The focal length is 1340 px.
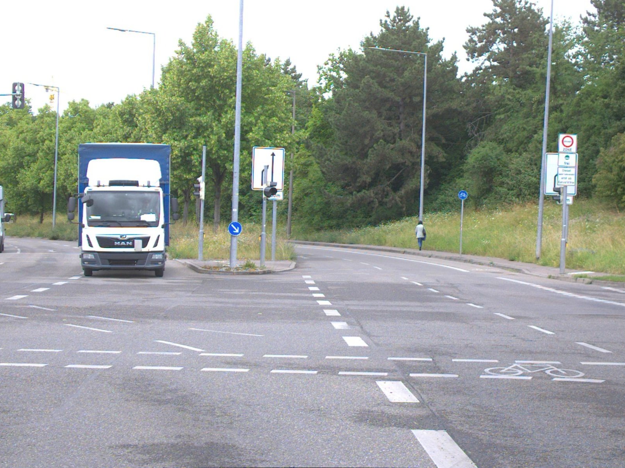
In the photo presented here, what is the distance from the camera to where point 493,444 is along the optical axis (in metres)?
9.18

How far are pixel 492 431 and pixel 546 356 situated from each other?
20.6 ft

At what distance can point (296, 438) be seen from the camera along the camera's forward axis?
920cm

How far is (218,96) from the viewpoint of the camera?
196 ft

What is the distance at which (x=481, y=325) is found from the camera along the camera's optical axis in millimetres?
21009

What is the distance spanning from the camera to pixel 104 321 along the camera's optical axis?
20.3m

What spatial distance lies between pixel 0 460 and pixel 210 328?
35.6 ft

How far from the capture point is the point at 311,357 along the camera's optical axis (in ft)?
49.2

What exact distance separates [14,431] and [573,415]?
14.3 feet

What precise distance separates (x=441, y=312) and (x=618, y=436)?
1455cm

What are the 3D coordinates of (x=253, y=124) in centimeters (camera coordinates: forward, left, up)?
(5953, 262, 484)

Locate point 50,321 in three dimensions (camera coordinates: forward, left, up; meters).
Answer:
(19.85, 3.89, -1.30)

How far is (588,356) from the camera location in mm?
15802

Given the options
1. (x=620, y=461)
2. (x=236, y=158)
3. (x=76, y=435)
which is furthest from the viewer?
(x=236, y=158)

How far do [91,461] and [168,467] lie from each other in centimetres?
55

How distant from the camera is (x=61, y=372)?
43.0 feet

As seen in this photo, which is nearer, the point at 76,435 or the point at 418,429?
the point at 76,435

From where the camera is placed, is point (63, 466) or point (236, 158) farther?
point (236, 158)

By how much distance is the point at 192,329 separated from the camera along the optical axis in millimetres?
19090

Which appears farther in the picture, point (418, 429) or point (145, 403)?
point (145, 403)

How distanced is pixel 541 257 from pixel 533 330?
3504 centimetres

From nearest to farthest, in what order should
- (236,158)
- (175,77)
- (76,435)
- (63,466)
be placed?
(63,466)
(76,435)
(236,158)
(175,77)

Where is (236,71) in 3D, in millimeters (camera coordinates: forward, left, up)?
(58947, 3340, 7103)
